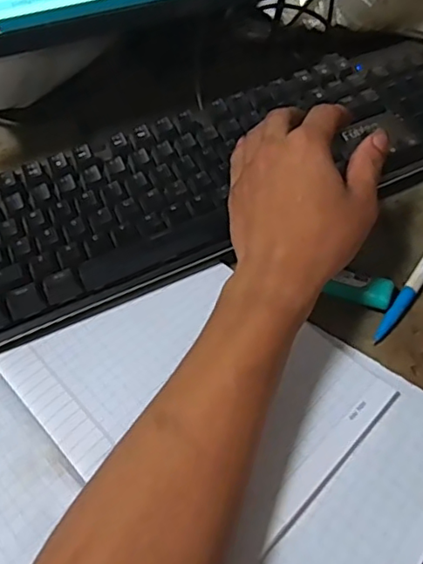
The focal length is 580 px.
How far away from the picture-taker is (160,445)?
0.276 m

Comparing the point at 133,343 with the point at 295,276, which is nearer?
the point at 295,276

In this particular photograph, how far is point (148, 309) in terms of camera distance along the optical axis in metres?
0.390

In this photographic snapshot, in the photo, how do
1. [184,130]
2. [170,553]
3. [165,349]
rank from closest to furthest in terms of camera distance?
[170,553], [165,349], [184,130]

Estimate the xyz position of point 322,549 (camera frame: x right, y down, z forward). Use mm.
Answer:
(55, 129, 302)

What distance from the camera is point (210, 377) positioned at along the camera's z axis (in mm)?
289

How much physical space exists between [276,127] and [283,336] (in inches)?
5.69

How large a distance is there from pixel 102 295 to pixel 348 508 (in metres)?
0.196

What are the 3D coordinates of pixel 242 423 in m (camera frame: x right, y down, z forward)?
(0.015, 0.064, 0.280)

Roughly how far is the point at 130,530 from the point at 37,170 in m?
0.267

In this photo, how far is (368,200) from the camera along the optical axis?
1.127 feet

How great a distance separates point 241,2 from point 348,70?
14.8 centimetres

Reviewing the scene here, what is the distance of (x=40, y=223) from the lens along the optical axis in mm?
404

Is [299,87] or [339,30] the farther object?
[339,30]

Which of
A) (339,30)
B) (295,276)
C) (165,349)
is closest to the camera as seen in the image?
(295,276)

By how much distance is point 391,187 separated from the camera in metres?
0.439

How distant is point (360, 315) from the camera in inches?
15.02

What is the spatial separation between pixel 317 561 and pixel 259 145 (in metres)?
0.234

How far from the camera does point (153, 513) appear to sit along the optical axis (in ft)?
0.853

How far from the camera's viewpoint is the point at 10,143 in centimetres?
52.6

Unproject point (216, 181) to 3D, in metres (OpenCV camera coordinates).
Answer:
(0.004, -0.075, 0.420)

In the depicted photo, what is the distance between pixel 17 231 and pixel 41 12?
0.164 metres

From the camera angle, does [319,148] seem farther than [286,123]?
No
